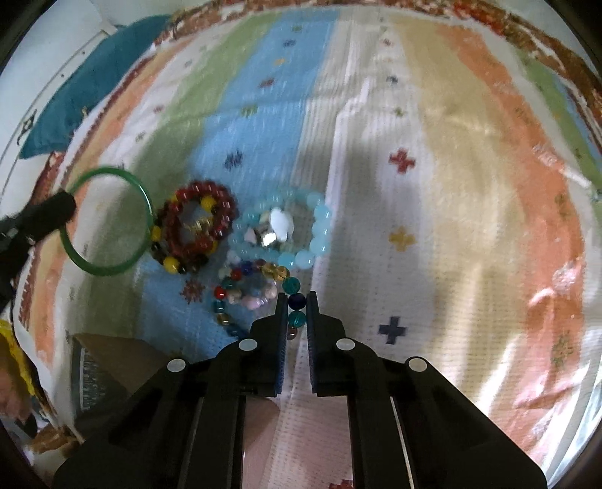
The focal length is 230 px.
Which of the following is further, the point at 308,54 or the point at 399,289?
the point at 308,54

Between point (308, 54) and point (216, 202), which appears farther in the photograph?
point (308, 54)

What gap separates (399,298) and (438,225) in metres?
0.057

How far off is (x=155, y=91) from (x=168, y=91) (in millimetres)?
47

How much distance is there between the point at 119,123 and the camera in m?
0.283

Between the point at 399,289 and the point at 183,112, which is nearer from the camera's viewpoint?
the point at 399,289

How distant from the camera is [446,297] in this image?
0.120 metres

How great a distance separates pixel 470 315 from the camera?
0.114 metres

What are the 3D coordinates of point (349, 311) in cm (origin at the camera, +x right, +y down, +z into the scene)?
(2.9, 3.9, 13.1)

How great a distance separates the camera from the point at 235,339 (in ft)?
0.471

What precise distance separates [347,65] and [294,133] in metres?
0.127

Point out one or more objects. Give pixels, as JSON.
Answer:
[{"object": "brown box", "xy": [109, 361]}, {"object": "multicoloured bead bracelet", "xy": [248, 290]}]

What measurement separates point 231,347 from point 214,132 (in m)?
0.212

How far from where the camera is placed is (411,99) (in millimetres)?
168

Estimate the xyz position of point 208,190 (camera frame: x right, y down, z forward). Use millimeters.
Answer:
(-76, -46, 178)

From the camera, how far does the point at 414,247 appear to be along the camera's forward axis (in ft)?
0.439

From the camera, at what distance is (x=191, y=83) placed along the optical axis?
259mm

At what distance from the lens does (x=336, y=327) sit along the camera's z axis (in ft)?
0.301
